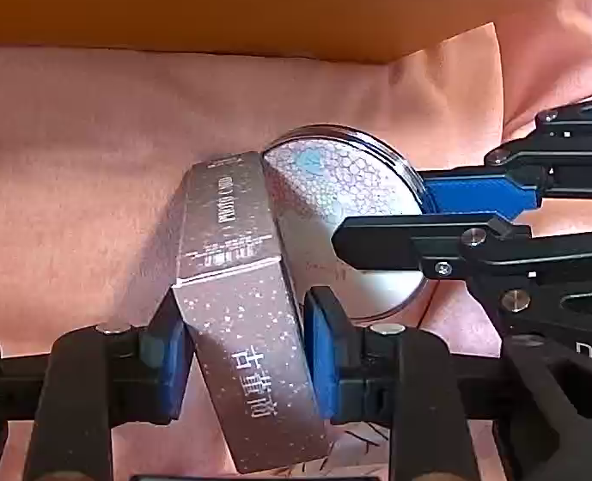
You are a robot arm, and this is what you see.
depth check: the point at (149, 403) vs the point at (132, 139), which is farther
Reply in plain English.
The point at (132, 139) lies farther out.
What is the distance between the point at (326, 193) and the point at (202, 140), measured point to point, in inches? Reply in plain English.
They're about 1.9 inches apart.
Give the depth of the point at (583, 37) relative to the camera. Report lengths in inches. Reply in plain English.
It's roughly 12.5 inches from the lens.
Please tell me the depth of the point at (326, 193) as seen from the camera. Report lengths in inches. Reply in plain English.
8.4 inches from the camera.
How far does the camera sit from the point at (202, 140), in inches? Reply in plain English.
8.7 inches from the camera.
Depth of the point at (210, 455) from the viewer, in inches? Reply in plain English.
It's roughly 8.5 inches from the lens.
